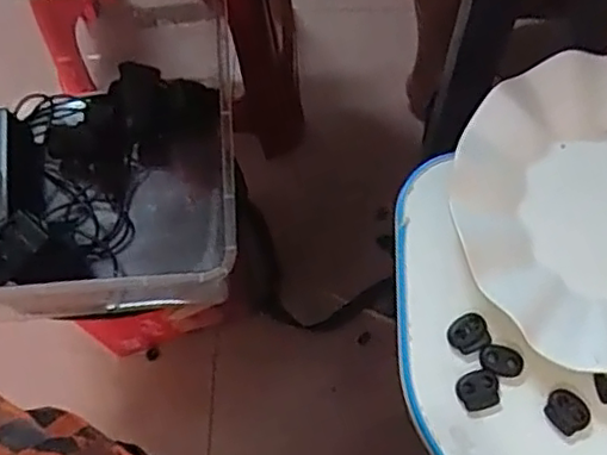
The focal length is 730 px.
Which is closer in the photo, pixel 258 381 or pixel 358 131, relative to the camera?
pixel 258 381

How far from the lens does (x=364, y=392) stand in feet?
3.48

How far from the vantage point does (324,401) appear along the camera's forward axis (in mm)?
1064

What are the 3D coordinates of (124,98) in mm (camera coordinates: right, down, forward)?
(-187, -136, 776)

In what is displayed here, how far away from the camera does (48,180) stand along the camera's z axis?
0.77m

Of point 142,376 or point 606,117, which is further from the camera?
point 142,376

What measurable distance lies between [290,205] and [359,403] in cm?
37.8

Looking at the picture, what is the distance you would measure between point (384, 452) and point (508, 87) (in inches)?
29.00

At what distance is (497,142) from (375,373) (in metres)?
0.71

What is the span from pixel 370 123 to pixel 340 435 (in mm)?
504

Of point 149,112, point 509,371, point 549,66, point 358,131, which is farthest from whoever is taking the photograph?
point 358,131

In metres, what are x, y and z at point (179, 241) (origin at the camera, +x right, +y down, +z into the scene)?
(-0.122, 0.013, 0.725)

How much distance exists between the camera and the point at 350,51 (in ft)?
4.46

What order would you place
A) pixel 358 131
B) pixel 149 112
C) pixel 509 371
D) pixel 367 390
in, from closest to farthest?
pixel 509 371
pixel 149 112
pixel 367 390
pixel 358 131

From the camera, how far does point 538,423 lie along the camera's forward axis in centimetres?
36.2

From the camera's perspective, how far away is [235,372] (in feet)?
3.54

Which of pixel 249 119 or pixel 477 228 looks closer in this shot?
pixel 477 228

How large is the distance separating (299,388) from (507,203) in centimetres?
73.0

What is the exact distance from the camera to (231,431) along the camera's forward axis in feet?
3.50

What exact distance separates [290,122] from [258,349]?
35.2 centimetres

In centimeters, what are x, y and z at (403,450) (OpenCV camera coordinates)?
(14.1, 31.5, 102.8)

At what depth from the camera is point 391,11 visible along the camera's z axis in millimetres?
1330

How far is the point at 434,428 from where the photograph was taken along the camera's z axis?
36.6 centimetres
